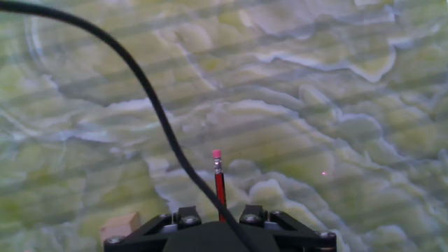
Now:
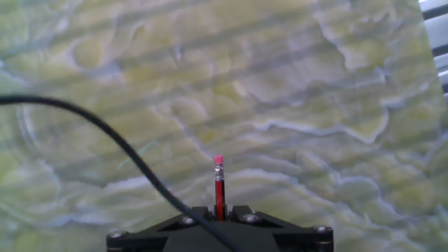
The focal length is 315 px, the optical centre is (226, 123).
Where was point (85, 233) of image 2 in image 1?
[87, 150]
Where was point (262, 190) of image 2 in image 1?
[262, 122]
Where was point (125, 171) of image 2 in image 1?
[128, 92]
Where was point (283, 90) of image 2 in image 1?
[289, 22]
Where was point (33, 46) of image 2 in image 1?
out of view
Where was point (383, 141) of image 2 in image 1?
[388, 81]
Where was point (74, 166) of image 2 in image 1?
[79, 85]
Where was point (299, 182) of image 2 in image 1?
[300, 116]
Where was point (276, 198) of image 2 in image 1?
[276, 131]
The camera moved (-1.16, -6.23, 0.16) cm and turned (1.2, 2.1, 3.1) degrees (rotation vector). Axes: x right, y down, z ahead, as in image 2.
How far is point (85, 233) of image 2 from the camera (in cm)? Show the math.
Match in image 1: (87, 150)
Lens distortion: small
Without the rotation = (87, 150) rotated by (-1.2, -2.1, -3.1) degrees = (75, 165)
Parallax in y = 165 − 233 = -68 px
Pixels from centre = 165 − 123 = 42 px
Depth = (focal length × move down − pixels from centre × move ahead) / parallax = (315 × (-6.23) − 42 × 0.16) / (-68) = (-1962.45 − 6.72) / (-68) = -1969.17 / (-68) = 29.0 cm
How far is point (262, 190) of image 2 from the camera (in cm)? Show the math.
Match in image 1: (262, 122)
Lens distortion: small
Without the rotation = (262, 122) rotated by (-1.2, -2.1, -3.1) degrees = (250, 127)
Parallax in y = 127 − 190 = -63 px
Pixels from centre = 127 − 123 = 4 px
Depth = (focal length × move down − pixels from centre × move ahead) / parallax = (315 × (-6.23) − 4 × 0.16) / (-63) = (-1962.45 − 0.64) / (-63) = -1963.09 / (-63) = 31.2 cm
